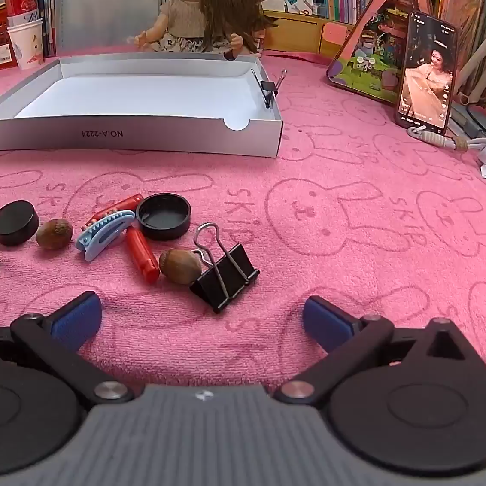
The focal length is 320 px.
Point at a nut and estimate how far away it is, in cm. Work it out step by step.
Location: (180, 265)
Endpoints: (159, 265), (203, 269)
Span in pixels = sqrt((203 - 159)**2 + (269 - 265)**2) = 44 px
Physical span ~ 2.3 cm
Distance = focal length * physical span / span in pixels = 320 * 2.3 / 44 = 16.7 cm
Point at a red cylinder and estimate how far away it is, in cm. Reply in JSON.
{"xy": [143, 253], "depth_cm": 17.1}
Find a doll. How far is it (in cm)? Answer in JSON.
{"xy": [205, 4], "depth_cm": 44.2}
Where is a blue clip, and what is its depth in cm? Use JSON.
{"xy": [104, 234], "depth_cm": 18.1}
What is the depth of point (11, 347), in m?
0.074
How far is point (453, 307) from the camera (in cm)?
15.3
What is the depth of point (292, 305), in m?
0.161
